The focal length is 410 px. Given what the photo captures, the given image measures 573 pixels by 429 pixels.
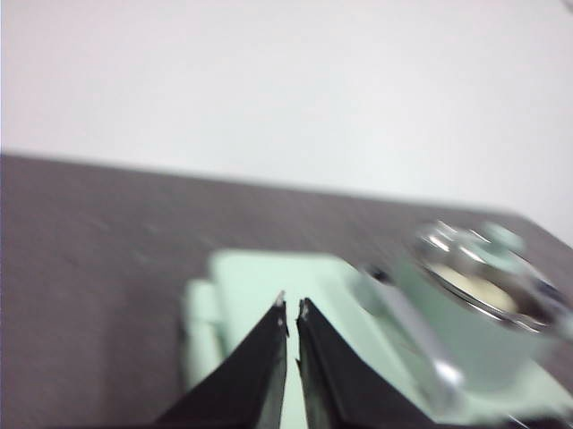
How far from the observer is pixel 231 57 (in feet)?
2.299

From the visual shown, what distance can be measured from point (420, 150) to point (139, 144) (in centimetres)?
60.2

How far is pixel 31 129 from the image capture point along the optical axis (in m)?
0.648

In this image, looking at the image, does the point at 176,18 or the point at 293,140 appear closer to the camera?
the point at 176,18

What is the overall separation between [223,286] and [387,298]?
146 mm

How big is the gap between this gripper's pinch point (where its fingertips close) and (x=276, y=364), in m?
0.030

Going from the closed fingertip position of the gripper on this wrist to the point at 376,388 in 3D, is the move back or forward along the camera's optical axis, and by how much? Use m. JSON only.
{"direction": "back", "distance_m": 0.048}

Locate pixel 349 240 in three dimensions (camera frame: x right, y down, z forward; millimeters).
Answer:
(98, 45, 704)

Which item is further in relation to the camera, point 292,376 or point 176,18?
point 176,18

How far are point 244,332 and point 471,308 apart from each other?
195 millimetres

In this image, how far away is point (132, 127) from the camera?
697 millimetres

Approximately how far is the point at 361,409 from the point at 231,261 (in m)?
0.343

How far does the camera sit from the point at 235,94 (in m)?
0.730

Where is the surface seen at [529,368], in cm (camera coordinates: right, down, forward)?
(22.4, 14.6, 38.7)

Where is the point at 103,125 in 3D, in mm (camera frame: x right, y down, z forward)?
(-316, -149, 680)

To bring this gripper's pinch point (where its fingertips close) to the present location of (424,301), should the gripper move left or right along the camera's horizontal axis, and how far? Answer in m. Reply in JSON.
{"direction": "right", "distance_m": 0.122}

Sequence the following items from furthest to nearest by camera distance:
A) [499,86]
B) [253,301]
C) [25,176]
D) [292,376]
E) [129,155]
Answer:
[499,86] > [129,155] > [25,176] > [253,301] > [292,376]

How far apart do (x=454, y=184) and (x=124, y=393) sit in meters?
0.892

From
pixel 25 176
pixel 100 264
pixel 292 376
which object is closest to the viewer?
pixel 292 376

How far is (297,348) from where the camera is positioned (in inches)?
12.69

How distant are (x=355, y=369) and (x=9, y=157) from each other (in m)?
0.729

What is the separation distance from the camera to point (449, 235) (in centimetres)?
45.7

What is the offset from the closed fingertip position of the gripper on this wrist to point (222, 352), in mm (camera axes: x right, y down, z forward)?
(-57, 79, 198)

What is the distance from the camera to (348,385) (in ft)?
0.250

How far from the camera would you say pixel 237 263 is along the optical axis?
0.404 metres

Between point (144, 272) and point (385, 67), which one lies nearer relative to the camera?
point (144, 272)

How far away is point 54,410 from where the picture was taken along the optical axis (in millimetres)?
318
